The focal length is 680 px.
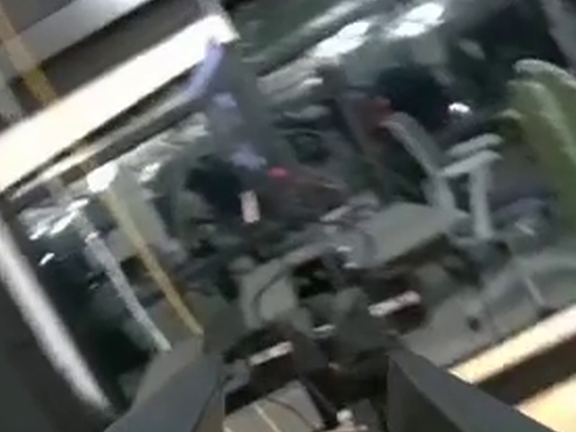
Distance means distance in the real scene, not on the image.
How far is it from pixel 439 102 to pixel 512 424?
378.2 centimetres

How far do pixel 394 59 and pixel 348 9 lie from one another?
1.200ft

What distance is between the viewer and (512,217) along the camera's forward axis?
3.507 m

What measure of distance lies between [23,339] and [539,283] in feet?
10.421

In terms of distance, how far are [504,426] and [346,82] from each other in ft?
12.097

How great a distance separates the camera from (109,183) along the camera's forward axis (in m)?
3.848

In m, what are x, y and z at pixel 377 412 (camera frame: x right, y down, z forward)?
(0.117, 0.260, 0.882)

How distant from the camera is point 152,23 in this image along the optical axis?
147.66 inches

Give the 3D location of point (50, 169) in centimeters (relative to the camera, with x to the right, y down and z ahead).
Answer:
(-136.5, -26.8, 382.2)

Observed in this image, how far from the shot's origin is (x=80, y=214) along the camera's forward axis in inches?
151.80

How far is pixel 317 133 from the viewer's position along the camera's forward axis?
348.8 centimetres

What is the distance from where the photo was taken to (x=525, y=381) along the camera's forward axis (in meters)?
0.838

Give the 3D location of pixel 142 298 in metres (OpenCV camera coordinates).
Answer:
(-0.858, 0.484, 3.896)

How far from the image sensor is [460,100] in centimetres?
376.0

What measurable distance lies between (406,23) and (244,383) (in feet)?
9.511

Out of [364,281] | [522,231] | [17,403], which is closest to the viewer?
[364,281]

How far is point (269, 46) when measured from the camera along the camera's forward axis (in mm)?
3765

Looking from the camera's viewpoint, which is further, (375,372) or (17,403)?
(17,403)

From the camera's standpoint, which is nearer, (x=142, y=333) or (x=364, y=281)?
(x=364, y=281)

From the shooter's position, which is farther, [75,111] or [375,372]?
[75,111]

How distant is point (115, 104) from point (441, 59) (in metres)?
1.806

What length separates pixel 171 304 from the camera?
12.789ft

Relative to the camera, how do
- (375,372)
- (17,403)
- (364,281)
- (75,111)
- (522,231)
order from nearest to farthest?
(364,281), (375,372), (17,403), (522,231), (75,111)
